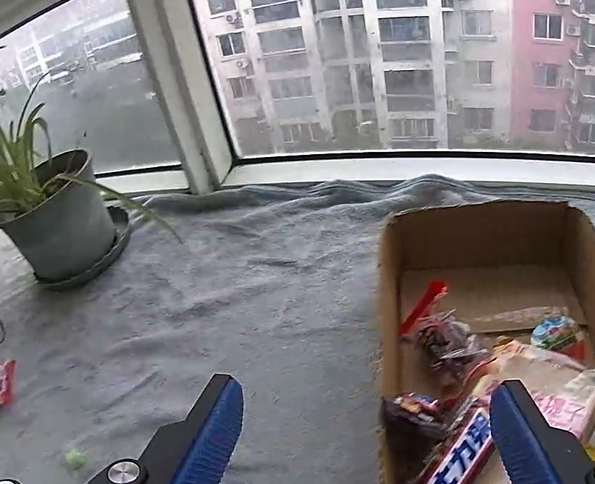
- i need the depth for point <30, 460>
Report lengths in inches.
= 12.2
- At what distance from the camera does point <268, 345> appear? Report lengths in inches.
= 14.1
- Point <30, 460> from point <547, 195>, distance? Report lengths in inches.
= 22.6
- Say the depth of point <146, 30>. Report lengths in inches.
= 16.6
